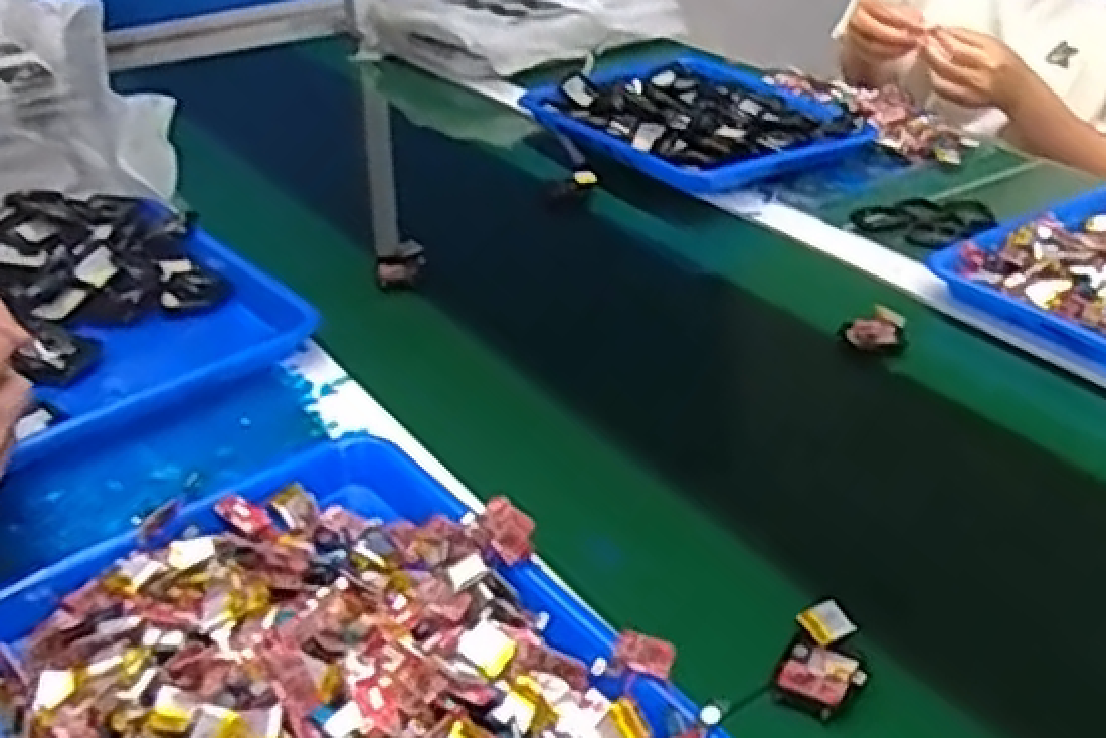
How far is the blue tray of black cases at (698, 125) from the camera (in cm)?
120.2
